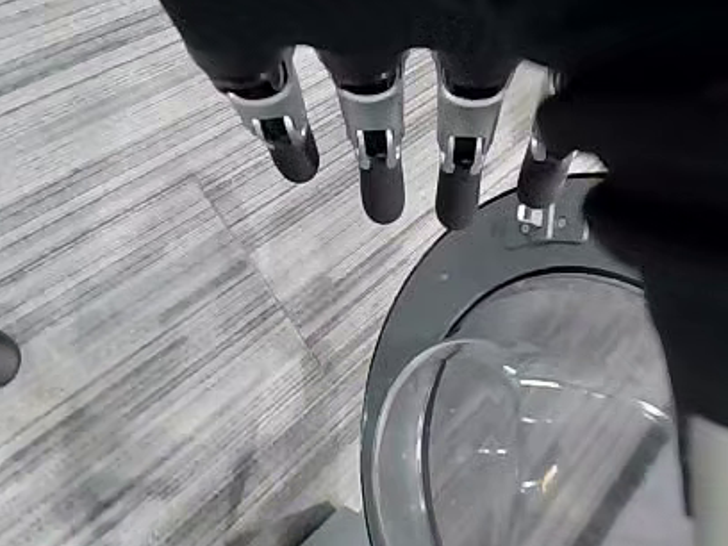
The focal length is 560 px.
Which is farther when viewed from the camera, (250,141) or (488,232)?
(250,141)

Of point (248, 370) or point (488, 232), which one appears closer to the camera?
point (488, 232)

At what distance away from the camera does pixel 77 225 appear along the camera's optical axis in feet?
1.909

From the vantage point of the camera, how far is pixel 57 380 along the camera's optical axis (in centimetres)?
57.6

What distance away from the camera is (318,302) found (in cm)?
72.0

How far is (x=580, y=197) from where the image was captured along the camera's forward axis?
1.203 feet

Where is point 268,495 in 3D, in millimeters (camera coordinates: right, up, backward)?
(-116, -275, -693)

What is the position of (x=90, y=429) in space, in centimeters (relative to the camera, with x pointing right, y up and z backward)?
(-27.2, -15.8, -59.1)

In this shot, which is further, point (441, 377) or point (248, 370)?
point (248, 370)

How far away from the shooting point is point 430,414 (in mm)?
411

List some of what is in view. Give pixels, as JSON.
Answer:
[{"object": "door", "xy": [559, 471]}]

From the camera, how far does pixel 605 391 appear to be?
1.107 ft

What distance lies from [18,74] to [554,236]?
0.497 meters

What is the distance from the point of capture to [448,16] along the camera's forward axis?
68 millimetres

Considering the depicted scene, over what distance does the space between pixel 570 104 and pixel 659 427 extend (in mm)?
314

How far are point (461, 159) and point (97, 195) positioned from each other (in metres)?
0.503

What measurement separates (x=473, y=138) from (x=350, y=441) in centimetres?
64.7

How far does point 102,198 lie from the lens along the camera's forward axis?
1.944 feet
